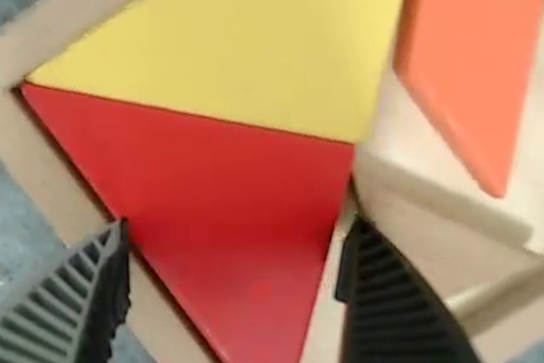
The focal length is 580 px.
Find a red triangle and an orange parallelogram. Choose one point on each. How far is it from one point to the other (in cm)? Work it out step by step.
Red triangle: pixel (216, 200), depth ~ 12.1 cm
Orange parallelogram: pixel (473, 19), depth ~ 11.5 cm
Gap across the image ~ 6.2 cm
Depth gap = 12.1 - 11.5 = 0.6 cm
Total distance = sqrt(gap across the image**2 + depth gap**2) = sqrt(6.2**2 + 0.6**2) = 6.2 cm
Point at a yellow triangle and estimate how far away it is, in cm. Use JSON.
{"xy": [268, 44], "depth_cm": 11.4}
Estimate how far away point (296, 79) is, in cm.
11.6
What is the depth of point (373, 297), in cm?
10.0
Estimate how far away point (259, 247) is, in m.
0.123
